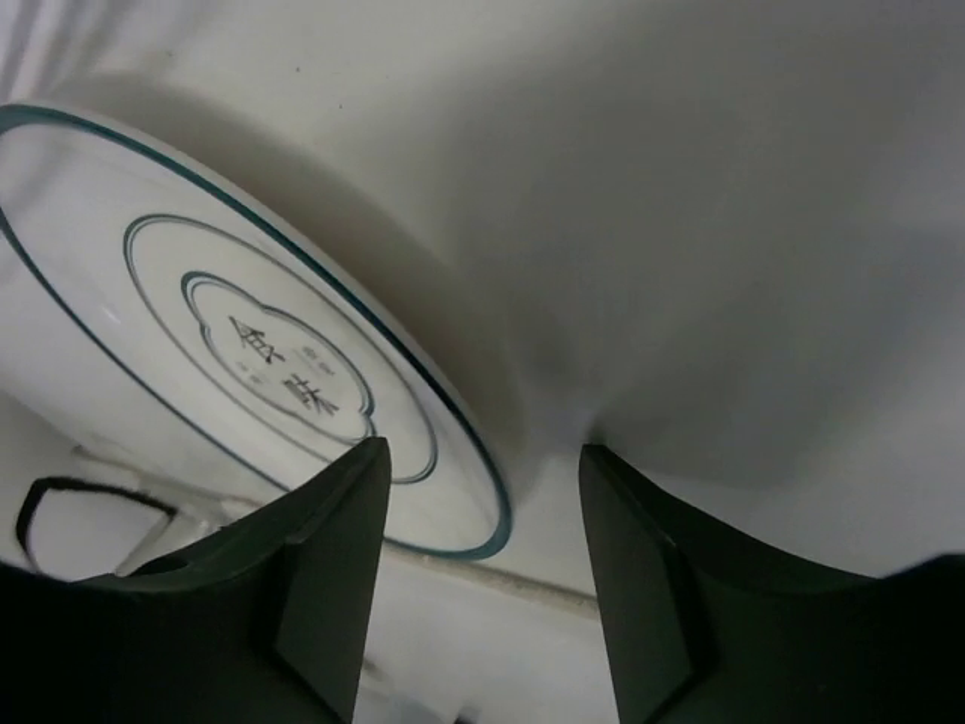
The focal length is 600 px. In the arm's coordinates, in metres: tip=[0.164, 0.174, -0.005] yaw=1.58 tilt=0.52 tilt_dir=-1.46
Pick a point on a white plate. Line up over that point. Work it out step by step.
White plate: at (205, 302)
Spot straight below the gripper: (506, 419)
Offset right in the image ≈ -0.102 m
Offset up in the image ≈ -0.001 m
Image right, in the arm's axes = (cos(yaw), sin(yaw)) = (cos(1.58), sin(1.58)) = (-0.009, 1.000)
Image up, in the arm's axes = (-sin(yaw), cos(yaw)) = (-1.000, -0.009)
Move = offset right · image right + offset up · image up = -0.102 · (-0.009, 1.000) + (-0.001) · (-1.000, -0.009) = (0.002, -0.102) m
Target = tip + move = (0.164, 0.174) + (0.002, -0.102) = (0.166, 0.072) m
Length of the move = √(0.002² + (-0.102)²) = 0.102 m
Already lined up (within 0.02 m)? 0.102 ≥ 0.02, so no
